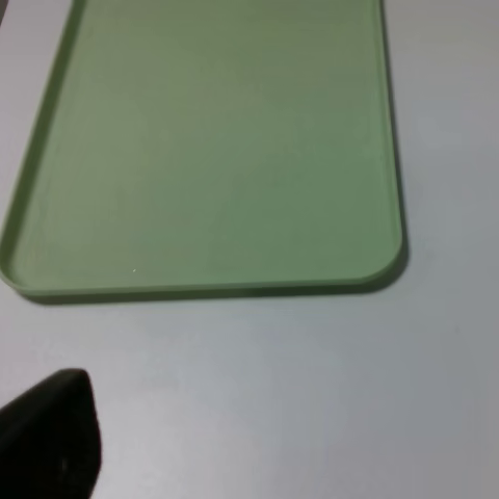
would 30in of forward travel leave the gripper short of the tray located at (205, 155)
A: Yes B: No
B: No
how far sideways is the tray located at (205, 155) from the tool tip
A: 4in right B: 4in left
B: 4in left
